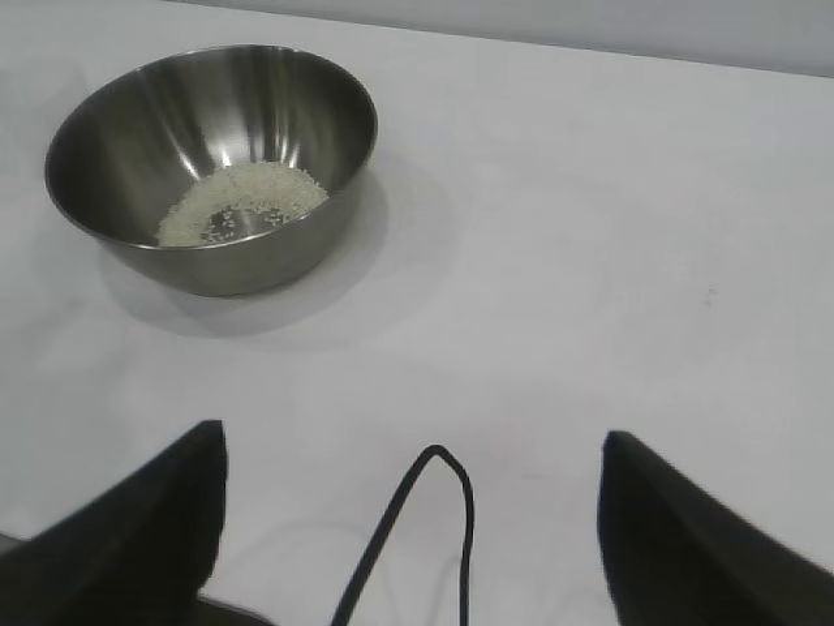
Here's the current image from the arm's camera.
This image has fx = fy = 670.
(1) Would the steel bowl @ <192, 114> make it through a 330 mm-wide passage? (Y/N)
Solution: Y
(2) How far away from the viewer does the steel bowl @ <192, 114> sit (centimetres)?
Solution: ~51.6 cm
